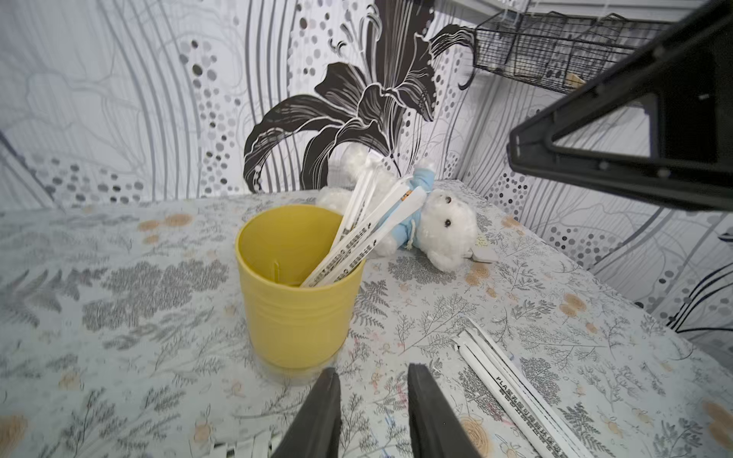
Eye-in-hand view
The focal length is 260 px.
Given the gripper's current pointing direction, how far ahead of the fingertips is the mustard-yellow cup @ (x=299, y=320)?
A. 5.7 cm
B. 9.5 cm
B
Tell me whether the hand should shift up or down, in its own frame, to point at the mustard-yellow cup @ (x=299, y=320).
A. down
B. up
A
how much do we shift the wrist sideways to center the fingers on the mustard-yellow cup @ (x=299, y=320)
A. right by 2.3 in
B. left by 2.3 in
B
